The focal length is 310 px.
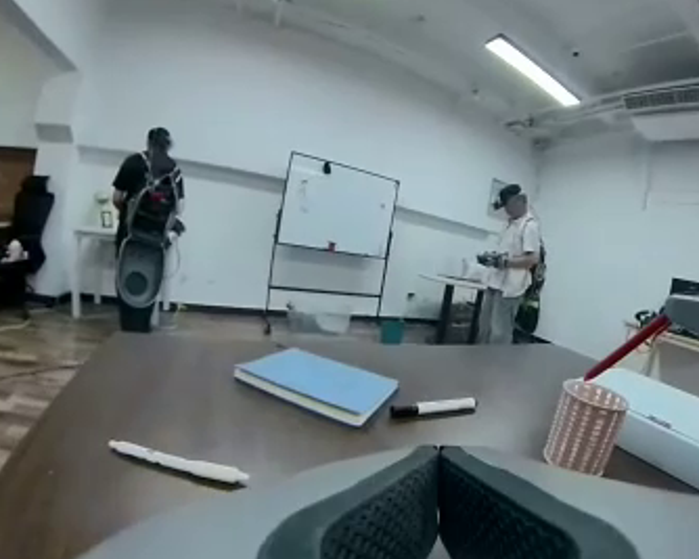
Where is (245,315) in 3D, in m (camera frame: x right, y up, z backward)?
(-1.097, -0.366, -3.393)

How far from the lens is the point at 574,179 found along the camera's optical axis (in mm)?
3551

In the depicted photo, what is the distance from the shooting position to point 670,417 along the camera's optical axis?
0.920 feet

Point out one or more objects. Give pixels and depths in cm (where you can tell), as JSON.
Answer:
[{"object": "red pen", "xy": [626, 348]}, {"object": "pen holder", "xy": [589, 430], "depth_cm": 25.9}]

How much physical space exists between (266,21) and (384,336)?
340.0 cm

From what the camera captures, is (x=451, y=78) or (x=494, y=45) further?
(x=451, y=78)

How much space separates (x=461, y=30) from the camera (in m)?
2.595

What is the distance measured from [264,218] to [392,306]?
1.793 m

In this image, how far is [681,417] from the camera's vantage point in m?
0.276

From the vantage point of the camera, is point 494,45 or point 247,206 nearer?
point 494,45

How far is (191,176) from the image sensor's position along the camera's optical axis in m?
3.019

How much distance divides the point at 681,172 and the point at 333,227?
3.949 m

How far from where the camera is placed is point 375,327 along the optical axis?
3.534m

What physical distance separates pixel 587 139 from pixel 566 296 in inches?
89.91

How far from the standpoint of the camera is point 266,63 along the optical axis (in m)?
2.961

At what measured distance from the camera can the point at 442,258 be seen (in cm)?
399.2

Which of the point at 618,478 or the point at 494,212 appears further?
the point at 494,212

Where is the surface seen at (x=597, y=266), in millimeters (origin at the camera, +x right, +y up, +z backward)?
(3049, 187, -3145)
